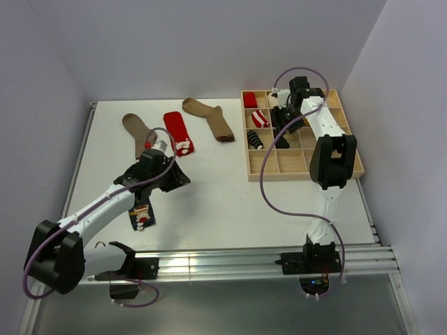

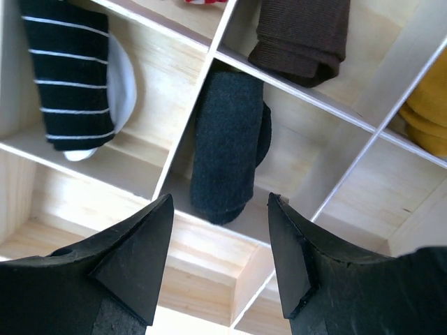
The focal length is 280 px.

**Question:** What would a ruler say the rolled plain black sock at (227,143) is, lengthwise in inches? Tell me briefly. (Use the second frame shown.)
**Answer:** Somewhere around 3.9 in.

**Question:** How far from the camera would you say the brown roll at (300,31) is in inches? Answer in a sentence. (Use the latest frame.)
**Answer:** Its depth is about 5.4 in.

